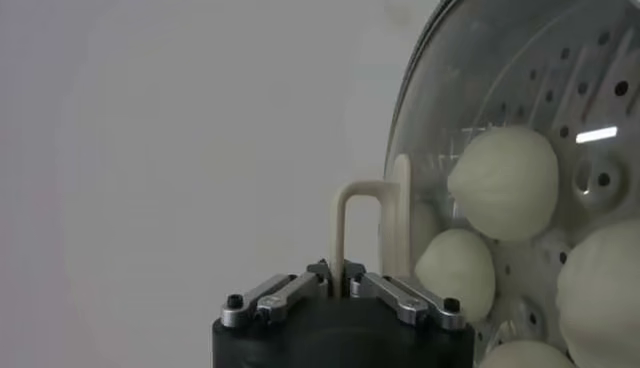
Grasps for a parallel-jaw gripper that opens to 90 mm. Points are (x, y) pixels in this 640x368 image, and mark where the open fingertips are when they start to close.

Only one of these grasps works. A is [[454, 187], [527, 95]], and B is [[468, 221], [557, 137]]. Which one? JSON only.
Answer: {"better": "B", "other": "slips"}

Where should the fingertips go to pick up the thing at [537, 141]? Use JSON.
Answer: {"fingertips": [[499, 254], [514, 111]]}

